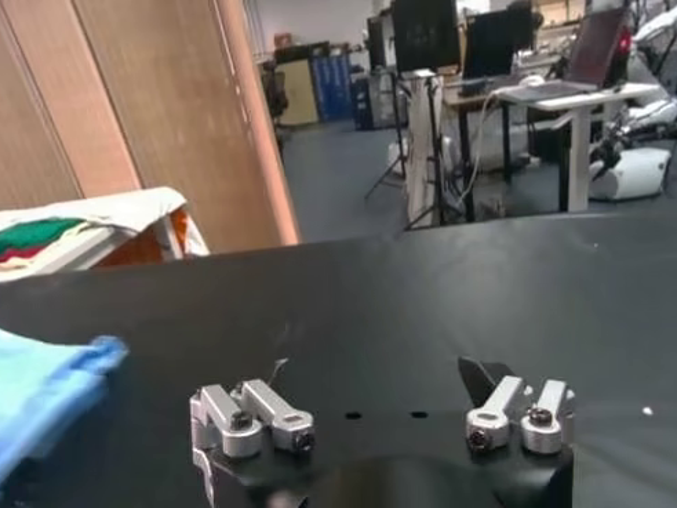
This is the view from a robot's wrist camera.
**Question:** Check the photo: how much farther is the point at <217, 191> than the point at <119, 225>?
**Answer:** roughly 960mm

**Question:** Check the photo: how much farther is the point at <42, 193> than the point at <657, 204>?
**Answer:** roughly 1562mm

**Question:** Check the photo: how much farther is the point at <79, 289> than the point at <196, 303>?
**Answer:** roughly 124mm

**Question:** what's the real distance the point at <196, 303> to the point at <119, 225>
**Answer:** roughly 600mm

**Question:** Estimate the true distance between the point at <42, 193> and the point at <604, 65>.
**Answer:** roughly 2403mm

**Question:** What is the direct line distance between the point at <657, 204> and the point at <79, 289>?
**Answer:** roughly 868mm

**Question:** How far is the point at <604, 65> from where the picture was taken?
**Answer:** roughly 1469mm

